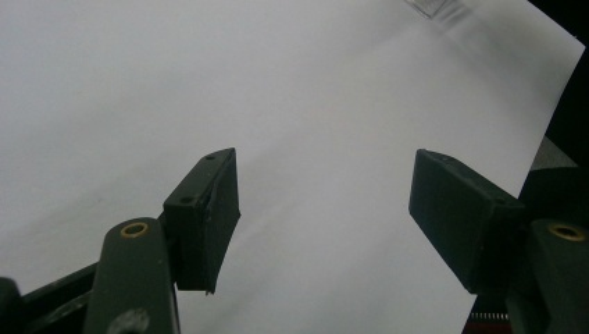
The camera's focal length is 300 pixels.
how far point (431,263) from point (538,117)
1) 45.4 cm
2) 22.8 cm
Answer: 2
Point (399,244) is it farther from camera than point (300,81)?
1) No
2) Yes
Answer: 1
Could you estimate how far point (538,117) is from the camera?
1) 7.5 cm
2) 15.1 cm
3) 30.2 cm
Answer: 3
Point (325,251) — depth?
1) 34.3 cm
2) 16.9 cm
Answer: 2
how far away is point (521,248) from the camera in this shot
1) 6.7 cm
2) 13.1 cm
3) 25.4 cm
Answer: 1
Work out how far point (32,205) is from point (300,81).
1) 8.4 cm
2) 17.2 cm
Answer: 2
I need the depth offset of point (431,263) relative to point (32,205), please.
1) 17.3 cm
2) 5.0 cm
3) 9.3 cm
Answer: 2
